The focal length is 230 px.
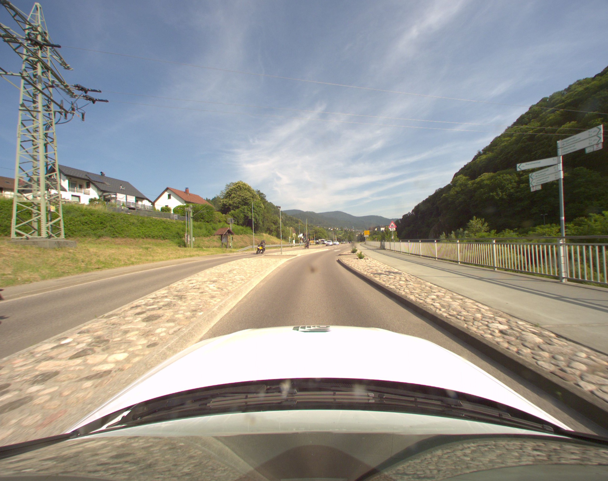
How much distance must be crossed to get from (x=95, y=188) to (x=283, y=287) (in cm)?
5679

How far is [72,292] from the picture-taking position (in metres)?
7.22

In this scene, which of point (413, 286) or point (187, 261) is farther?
point (187, 261)

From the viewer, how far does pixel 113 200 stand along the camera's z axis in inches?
1784

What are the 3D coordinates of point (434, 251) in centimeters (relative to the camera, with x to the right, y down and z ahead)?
(750, 71, 1357)

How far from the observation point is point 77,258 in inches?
484

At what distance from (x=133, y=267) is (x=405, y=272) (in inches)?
623

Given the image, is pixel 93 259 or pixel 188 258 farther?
pixel 188 258

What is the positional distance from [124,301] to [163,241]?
3835 centimetres

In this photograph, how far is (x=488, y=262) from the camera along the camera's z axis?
345 inches

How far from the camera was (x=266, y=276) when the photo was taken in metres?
10.1

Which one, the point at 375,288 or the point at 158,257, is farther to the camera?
the point at 158,257

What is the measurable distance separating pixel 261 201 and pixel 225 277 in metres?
73.9

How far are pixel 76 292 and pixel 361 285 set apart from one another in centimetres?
919

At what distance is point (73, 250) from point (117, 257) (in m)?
2.46

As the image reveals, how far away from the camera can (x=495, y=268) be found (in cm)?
845

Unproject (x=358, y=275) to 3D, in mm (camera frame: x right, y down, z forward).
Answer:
(2163, 1543, 9818)

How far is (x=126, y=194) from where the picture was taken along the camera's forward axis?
50642 mm

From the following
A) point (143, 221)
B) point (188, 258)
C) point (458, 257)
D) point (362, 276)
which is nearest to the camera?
point (362, 276)

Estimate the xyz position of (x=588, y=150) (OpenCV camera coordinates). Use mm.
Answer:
(6853, -2142, 5555)

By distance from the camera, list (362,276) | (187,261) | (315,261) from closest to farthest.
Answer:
(362,276)
(315,261)
(187,261)

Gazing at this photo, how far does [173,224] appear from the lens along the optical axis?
46.6 meters

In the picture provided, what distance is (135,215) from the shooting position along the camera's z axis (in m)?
40.0
